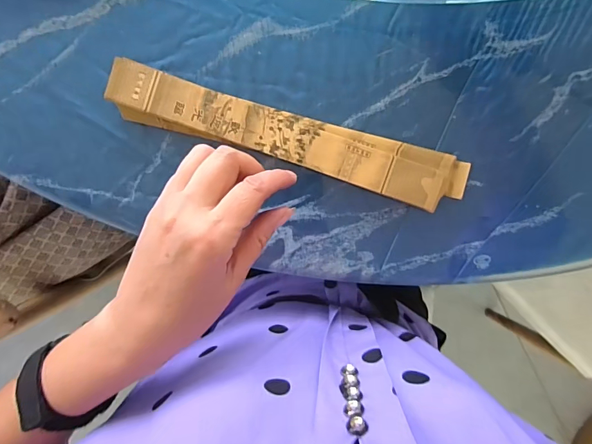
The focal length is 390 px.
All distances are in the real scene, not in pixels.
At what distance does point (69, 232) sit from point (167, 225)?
39.5 centimetres

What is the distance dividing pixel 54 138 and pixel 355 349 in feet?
0.94

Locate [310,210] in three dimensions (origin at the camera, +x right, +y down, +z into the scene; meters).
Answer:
(0.012, -0.010, 0.327)

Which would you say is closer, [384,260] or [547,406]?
[384,260]

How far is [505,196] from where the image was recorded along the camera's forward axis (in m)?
0.33

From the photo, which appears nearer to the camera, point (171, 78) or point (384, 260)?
point (171, 78)

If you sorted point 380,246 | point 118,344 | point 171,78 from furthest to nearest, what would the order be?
point 380,246
point 171,78
point 118,344

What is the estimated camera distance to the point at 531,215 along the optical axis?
33.7 cm

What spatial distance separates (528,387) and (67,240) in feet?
3.98

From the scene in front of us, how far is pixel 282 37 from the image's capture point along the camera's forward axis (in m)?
0.31

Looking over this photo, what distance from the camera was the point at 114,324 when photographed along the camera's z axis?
23.8cm

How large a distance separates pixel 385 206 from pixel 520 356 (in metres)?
1.04

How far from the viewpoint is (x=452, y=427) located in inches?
8.39

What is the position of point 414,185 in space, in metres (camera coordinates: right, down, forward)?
(0.094, -0.029, 0.312)

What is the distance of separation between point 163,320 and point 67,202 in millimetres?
161

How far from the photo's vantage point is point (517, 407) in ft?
3.62

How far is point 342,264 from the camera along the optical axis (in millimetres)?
333

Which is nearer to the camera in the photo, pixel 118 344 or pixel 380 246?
pixel 118 344

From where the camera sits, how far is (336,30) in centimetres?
31.5

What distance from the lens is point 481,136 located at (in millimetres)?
329

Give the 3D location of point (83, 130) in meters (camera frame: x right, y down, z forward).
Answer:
(-0.167, -0.072, 0.311)

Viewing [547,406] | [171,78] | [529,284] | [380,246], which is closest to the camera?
[171,78]

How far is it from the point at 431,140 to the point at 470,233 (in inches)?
3.38
